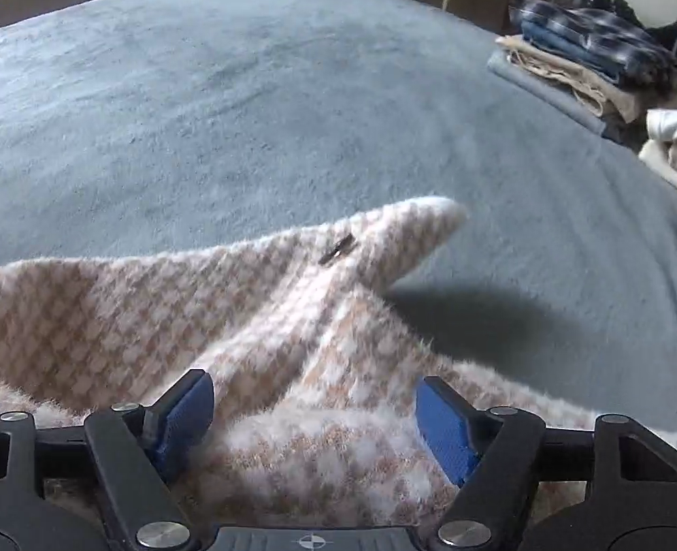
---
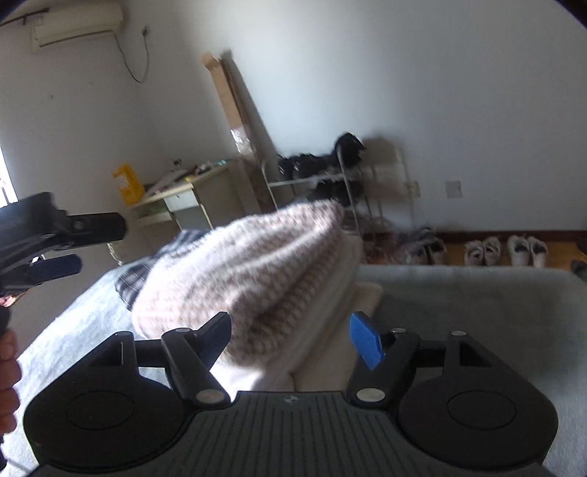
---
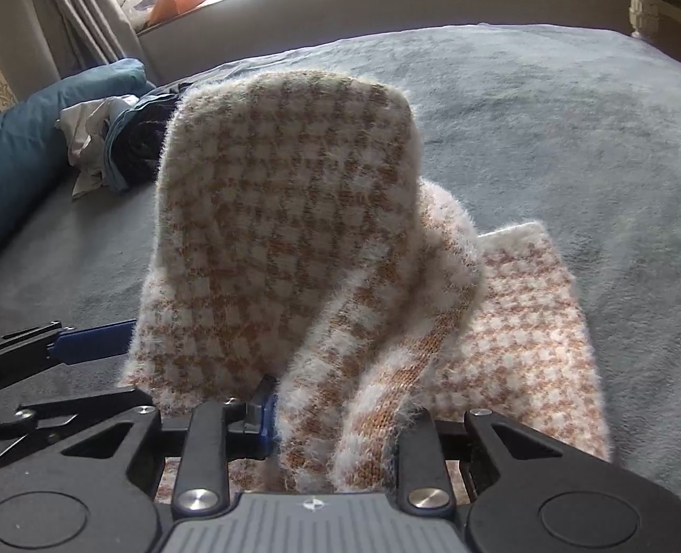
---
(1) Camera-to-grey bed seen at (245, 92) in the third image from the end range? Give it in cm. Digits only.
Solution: 54.9
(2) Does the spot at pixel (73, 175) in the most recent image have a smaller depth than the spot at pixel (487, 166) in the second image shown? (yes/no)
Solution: yes
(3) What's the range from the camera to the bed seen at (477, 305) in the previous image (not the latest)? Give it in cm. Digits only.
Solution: 34.6
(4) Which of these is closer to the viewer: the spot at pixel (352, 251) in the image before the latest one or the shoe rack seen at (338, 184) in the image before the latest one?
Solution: spot at pixel (352, 251) in the image before the latest one
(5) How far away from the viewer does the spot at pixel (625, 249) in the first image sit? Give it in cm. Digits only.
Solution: 46.5
